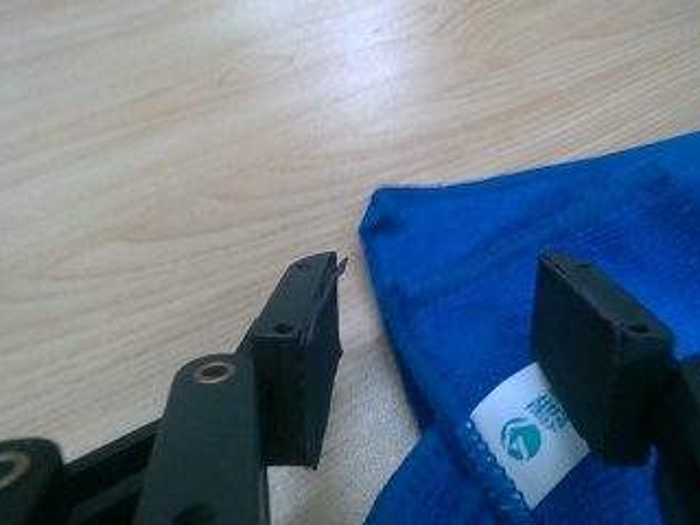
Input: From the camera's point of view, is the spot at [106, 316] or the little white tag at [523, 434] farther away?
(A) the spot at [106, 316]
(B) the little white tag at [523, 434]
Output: A
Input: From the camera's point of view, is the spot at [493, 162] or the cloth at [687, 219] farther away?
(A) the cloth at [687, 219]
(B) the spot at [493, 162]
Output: B
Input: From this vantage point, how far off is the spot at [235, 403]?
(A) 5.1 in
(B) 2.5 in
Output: B
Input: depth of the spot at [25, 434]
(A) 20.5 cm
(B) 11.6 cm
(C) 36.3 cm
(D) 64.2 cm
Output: B
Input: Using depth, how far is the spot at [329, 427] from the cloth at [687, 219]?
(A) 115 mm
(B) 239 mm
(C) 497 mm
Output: A
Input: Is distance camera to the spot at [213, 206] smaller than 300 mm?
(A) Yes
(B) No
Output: A
